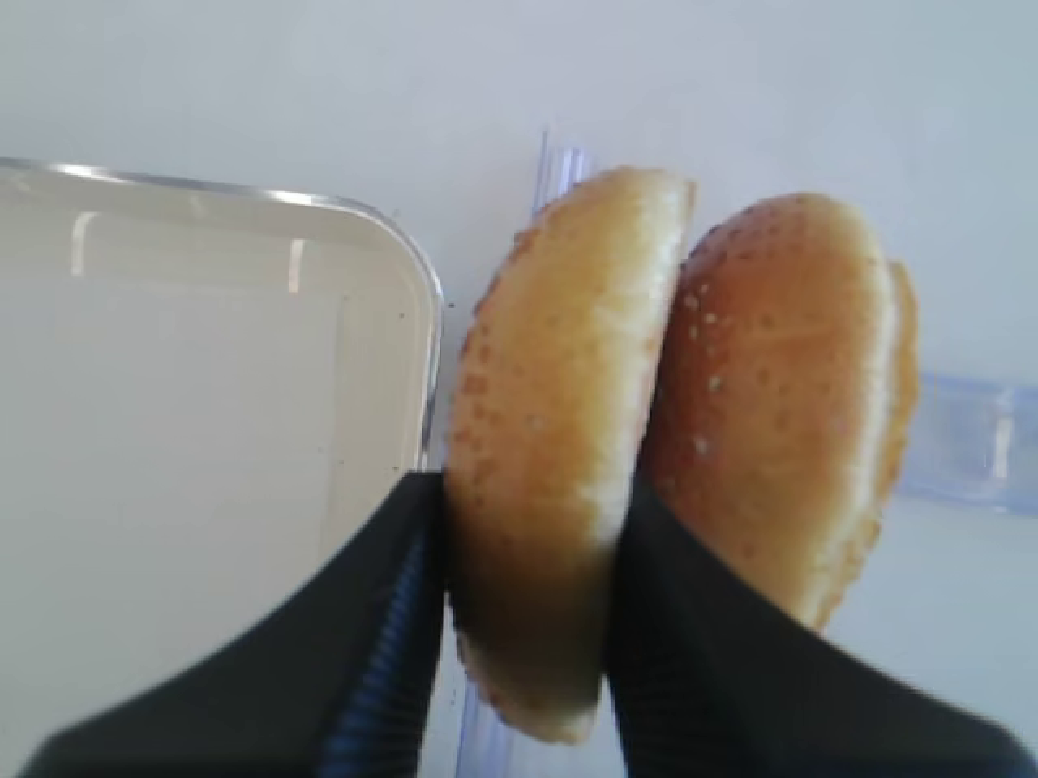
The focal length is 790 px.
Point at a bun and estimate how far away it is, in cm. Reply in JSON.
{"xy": [560, 355], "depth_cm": 9.7}
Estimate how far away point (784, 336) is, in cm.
13.0
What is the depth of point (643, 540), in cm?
9.5
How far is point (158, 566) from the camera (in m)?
0.232
